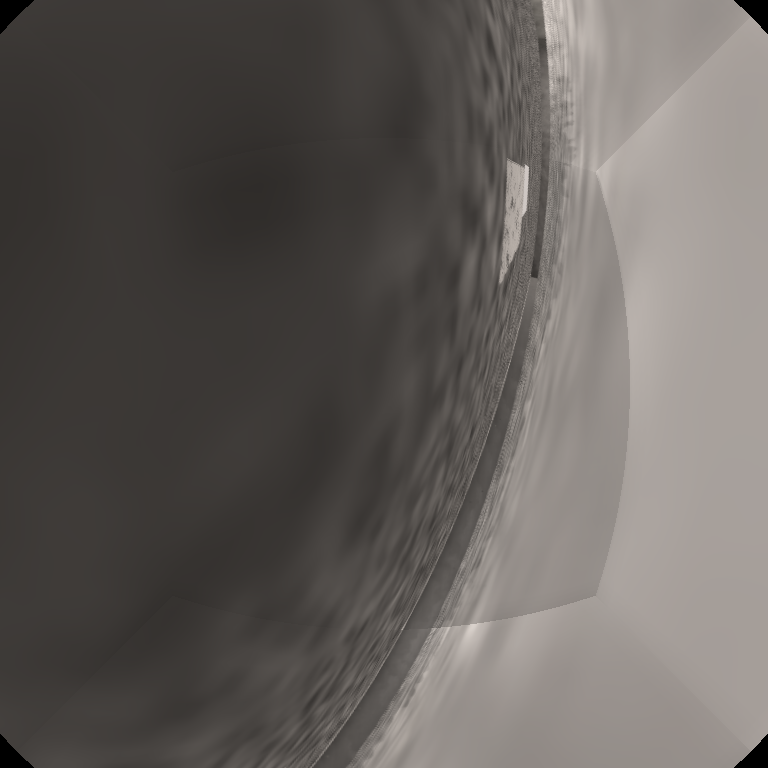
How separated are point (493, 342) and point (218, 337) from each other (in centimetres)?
69.3

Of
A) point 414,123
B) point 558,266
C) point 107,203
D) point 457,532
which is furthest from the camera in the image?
point 457,532

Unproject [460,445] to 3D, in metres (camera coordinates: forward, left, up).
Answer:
(0.597, -0.151, -0.121)

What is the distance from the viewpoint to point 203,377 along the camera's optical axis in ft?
0.233

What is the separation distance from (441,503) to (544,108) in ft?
14.029

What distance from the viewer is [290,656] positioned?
15.1 cm

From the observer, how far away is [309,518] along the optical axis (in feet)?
0.451

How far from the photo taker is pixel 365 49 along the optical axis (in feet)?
0.243

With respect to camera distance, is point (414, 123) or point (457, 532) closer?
point (414, 123)

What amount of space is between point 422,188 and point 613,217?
106mm

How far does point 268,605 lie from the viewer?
0.389 feet

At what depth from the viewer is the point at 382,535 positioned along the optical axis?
0.262 meters

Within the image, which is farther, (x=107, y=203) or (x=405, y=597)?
(x=405, y=597)

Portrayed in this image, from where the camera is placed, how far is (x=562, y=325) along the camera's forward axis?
233 mm

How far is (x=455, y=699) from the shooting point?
89mm

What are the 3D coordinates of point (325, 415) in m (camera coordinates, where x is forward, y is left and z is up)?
(0.130, 0.025, -0.013)

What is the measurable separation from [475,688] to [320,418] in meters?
0.130

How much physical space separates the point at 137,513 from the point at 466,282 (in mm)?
318

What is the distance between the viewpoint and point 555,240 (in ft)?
1.689

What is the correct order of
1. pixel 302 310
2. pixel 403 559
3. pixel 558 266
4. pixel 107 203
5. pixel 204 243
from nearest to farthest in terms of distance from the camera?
1. pixel 107 203
2. pixel 204 243
3. pixel 302 310
4. pixel 558 266
5. pixel 403 559

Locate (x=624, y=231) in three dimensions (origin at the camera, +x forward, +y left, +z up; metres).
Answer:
(0.077, -0.084, 0.053)

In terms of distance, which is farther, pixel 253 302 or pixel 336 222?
pixel 336 222
